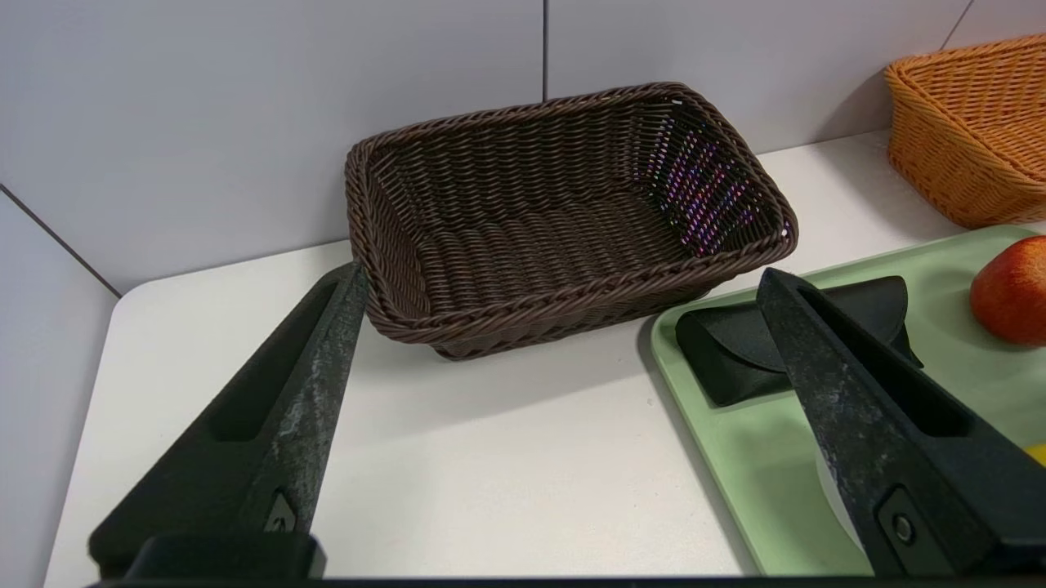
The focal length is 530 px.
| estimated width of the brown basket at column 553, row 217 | 18.8 cm |
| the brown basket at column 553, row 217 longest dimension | 29.6 cm |
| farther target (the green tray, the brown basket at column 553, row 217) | the brown basket |
